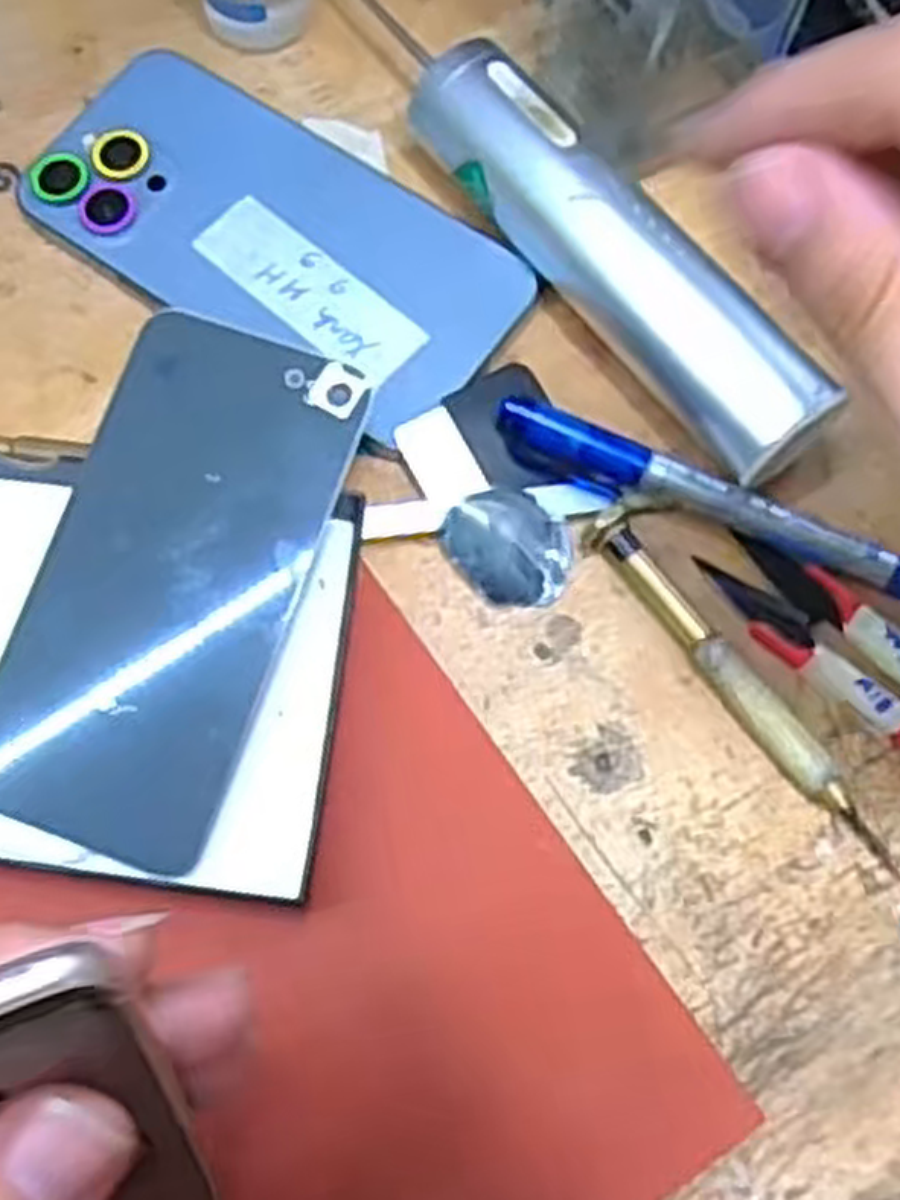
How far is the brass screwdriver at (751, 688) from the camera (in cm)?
29.8
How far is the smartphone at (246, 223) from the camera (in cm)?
34.2
